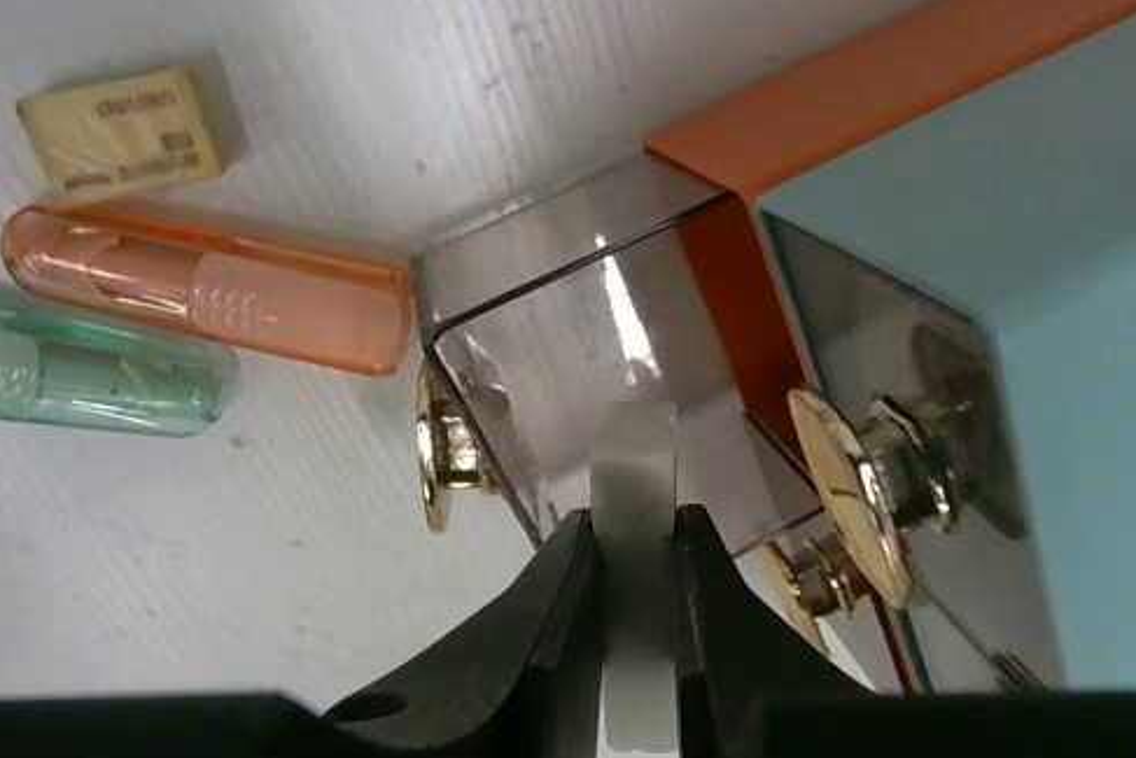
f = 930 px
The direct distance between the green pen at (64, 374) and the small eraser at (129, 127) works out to two inches.
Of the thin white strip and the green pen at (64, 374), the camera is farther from the green pen.
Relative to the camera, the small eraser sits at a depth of seven inches.
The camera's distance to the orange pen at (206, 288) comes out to eight inches.
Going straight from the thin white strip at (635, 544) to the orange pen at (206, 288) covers five inches.
